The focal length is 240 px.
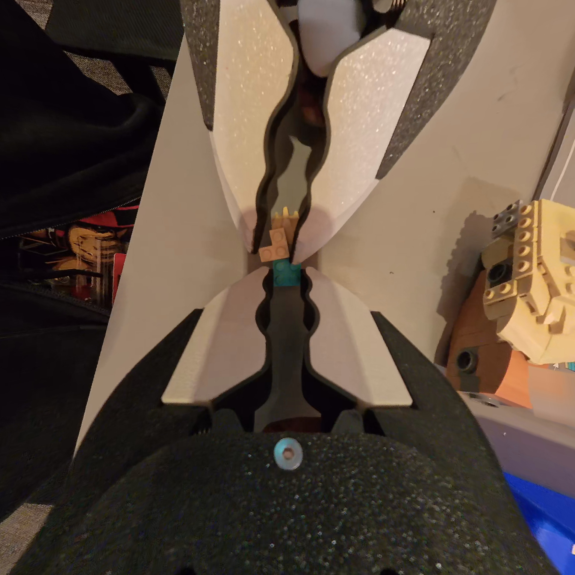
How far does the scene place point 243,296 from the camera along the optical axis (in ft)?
0.331

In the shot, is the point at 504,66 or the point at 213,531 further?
the point at 504,66

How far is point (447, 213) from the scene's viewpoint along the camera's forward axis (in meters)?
0.157

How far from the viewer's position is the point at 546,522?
9.5 cm

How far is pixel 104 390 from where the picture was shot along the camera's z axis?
0.541 ft

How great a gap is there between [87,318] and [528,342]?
0.276 meters

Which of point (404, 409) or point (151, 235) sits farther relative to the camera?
point (151, 235)

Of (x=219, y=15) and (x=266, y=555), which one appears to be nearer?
(x=266, y=555)

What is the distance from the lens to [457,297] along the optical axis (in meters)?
0.153

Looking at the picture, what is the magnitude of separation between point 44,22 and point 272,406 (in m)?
1.757

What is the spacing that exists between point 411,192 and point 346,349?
13.1 centimetres

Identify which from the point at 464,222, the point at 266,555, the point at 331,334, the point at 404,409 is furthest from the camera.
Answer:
the point at 464,222

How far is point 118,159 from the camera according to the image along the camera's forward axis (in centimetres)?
23.3

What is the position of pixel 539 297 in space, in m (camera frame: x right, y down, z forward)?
(0.104, 0.004, 0.099)

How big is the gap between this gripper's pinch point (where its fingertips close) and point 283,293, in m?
0.022

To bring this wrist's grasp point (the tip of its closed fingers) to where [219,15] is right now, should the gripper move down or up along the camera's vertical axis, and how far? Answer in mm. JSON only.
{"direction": "up", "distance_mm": 79}

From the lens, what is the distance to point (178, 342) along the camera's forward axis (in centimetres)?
8.0

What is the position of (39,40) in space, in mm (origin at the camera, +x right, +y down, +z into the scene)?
(-176, -175, 171)

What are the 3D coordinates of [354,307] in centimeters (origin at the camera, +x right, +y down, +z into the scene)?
(2.7, 0.8, 9.7)

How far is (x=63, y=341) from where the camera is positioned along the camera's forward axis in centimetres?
18.1

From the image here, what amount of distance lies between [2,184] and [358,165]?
21.6cm

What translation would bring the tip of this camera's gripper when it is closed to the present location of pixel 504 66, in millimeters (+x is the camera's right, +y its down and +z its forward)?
(143, -136, 15)

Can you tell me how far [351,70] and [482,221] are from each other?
0.131m

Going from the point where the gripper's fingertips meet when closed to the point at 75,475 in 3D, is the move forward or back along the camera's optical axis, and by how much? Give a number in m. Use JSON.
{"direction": "back", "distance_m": 0.095}

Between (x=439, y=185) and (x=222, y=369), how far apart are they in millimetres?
173

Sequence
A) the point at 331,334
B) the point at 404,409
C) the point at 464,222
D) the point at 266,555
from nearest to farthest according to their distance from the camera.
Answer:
the point at 266,555 → the point at 404,409 → the point at 331,334 → the point at 464,222

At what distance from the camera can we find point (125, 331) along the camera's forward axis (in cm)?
16.7
